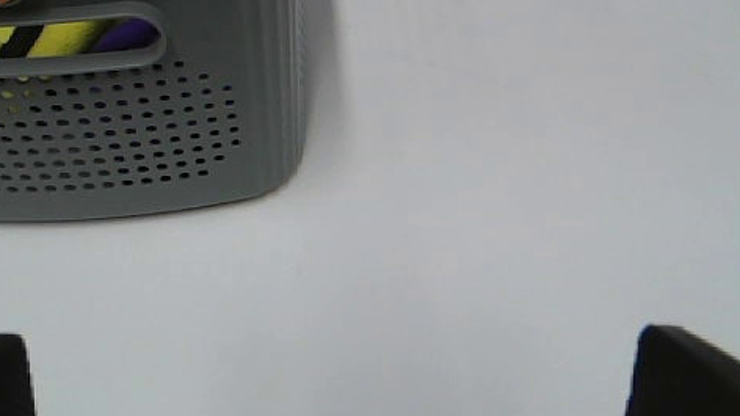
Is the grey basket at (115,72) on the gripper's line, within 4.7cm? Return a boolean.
false

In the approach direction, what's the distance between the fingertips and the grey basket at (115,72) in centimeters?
23.5cm

